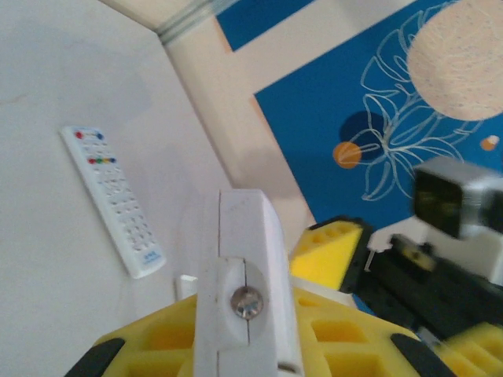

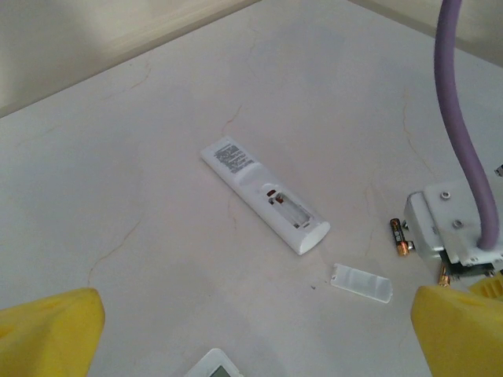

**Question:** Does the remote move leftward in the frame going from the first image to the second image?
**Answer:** No.

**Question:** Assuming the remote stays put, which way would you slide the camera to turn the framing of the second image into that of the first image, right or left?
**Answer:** Right.

